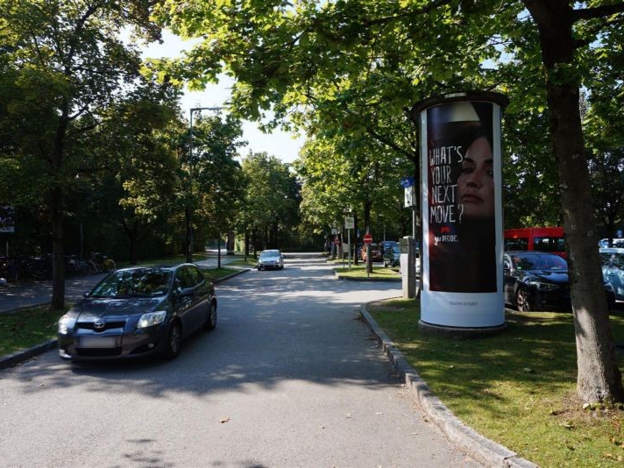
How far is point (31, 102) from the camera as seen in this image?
10416mm

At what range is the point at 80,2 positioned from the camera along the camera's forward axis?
11.9 metres

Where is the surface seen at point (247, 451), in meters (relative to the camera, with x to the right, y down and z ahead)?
(-0.57, 1.92, 4.13)

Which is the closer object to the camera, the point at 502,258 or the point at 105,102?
the point at 502,258

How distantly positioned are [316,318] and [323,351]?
349 centimetres

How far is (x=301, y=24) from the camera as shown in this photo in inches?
239

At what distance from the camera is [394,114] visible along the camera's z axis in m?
7.45

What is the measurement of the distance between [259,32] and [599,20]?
731 cm

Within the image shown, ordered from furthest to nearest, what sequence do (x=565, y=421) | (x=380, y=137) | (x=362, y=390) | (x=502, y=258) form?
(x=380, y=137)
(x=502, y=258)
(x=362, y=390)
(x=565, y=421)

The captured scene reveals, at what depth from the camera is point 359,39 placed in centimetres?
609

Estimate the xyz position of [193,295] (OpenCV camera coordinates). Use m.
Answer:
(-2.21, 1.15, 8.72)

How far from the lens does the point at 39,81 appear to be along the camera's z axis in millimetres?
9777

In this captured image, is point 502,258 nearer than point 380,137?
Yes

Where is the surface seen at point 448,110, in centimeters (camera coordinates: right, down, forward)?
(238, -215, 826)

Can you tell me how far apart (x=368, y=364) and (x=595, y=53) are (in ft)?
25.7

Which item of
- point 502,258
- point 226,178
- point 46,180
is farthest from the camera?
point 226,178

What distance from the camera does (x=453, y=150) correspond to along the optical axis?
26.9 feet

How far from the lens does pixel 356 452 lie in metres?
4.12

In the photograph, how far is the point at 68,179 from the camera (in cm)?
1142

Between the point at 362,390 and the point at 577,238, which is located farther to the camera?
the point at 362,390

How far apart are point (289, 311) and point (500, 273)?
615cm

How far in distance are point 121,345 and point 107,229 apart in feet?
85.0

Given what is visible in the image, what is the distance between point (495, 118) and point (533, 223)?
39.0 m
